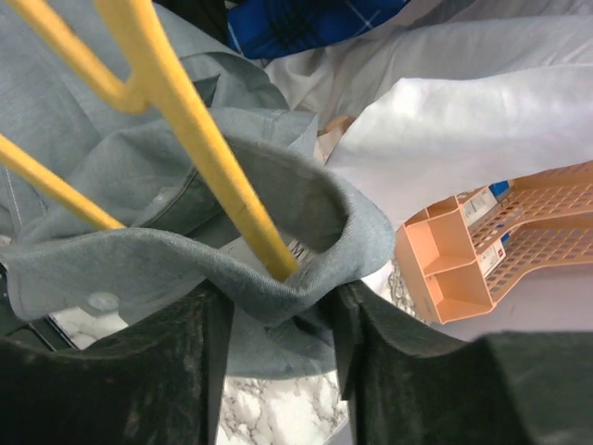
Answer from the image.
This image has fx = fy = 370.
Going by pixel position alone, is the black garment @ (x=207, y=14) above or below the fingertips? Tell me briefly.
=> In the 2D image, the black garment @ (x=207, y=14) is above the fingertips.
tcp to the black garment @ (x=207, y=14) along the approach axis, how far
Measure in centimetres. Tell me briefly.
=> That'd be 32.5 centimetres.
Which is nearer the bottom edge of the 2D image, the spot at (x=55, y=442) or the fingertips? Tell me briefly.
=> The spot at (x=55, y=442) is closer to the bottom edge than the fingertips.
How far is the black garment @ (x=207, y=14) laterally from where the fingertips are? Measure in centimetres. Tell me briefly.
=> 8.2 centimetres to the left.
